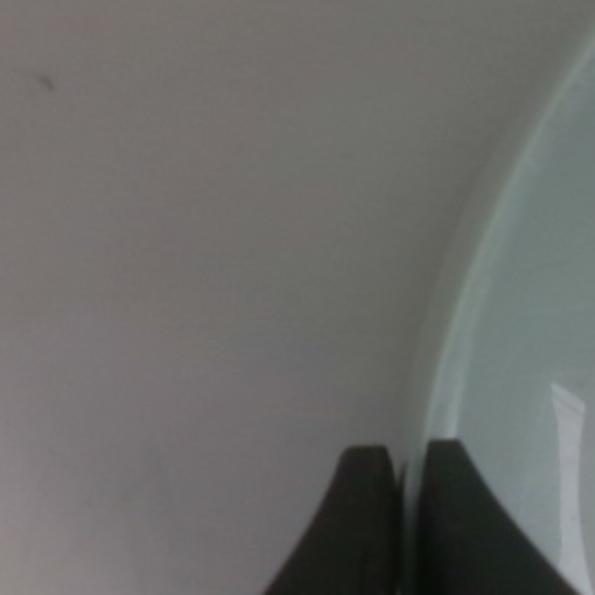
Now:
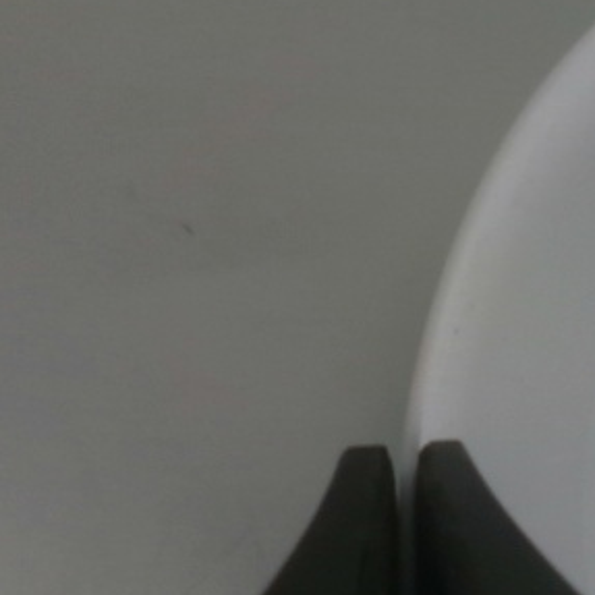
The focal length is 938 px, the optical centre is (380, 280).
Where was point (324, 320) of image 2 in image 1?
[259, 205]
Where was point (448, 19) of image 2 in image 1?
out of view
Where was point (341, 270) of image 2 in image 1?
[280, 141]
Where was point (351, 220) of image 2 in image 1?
[293, 76]
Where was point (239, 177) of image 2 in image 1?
[146, 15]
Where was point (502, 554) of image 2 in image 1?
on the gripper
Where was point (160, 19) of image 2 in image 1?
out of view
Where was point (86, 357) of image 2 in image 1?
out of view
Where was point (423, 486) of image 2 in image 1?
on the gripper
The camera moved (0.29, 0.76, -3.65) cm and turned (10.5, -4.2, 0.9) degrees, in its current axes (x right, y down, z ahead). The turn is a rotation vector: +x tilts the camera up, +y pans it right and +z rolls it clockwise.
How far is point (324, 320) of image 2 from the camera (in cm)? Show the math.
Same point in image 1: (259, 205)
Lens distortion: small
With the camera's turn undone = (259, 205) rotated by (-10.5, 4.2, -0.9) degrees = (329, 379)
Disparity in y = 379 - 320 = 59 px
Pixels from centre = 379 - 280 = 99 px
Depth = (focal length * move down - pixels from centre * move ahead) / disparity = (938 * 0.76 - 99 * (-3.65)) / 59 = (712.88 - (-361.35)) / 59 = 1074.23 / 59 = 18.2 cm
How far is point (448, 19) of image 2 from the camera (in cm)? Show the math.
Same point in image 1: out of view, so can't triangulate
Depth by eye ~ 20.2 cm
